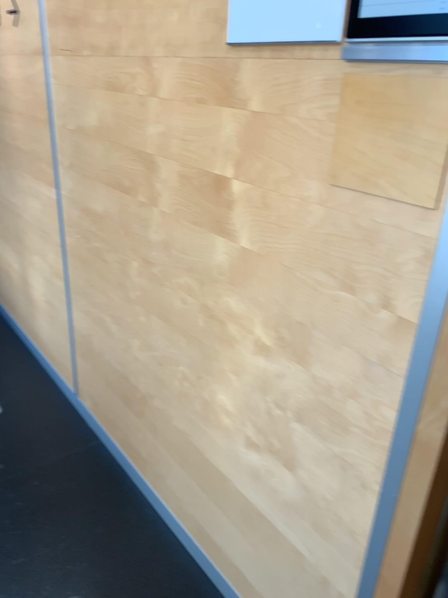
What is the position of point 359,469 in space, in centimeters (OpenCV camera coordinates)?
(27, 35, 98)

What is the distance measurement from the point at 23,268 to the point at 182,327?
1.71 m

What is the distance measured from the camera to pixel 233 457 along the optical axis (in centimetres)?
138

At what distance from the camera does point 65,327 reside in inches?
90.4

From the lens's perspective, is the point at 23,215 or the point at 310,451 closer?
the point at 310,451

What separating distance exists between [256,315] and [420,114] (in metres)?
0.56

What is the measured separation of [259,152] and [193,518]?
4.18 ft

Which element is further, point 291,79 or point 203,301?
point 203,301

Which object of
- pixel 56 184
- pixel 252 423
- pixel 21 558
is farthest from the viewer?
pixel 56 184

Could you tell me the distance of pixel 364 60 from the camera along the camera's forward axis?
0.78 metres

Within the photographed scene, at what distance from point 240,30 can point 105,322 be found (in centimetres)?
127

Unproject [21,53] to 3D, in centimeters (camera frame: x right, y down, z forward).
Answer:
(-85, -101, 209)

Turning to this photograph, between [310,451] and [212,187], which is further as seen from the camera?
[212,187]

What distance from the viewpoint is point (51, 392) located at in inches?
99.7

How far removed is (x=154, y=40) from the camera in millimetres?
1239

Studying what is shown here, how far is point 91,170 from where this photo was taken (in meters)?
1.75

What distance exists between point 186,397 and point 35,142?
4.66 feet

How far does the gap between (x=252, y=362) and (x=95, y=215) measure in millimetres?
917

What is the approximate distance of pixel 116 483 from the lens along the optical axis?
200cm

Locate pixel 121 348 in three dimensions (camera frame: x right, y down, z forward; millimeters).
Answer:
(-386, 211, 1883)

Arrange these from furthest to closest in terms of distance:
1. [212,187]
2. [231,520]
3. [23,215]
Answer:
1. [23,215]
2. [231,520]
3. [212,187]

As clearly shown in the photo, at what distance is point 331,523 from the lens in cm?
109

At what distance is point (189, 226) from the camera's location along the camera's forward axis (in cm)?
130
